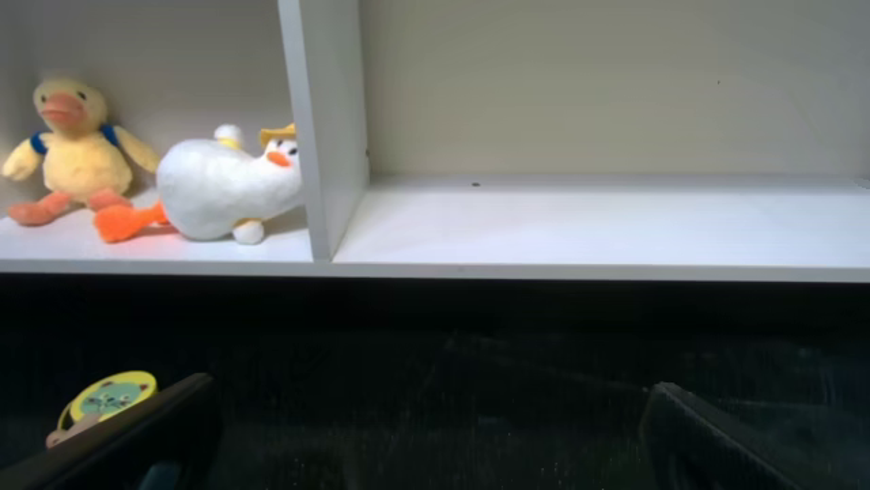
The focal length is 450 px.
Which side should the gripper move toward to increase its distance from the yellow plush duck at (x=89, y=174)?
Right
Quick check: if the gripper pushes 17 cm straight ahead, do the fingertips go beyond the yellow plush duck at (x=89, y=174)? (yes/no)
No
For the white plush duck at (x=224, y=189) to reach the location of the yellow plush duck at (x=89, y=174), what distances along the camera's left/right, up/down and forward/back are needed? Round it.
15 cm left, 2 cm up, 6 cm forward
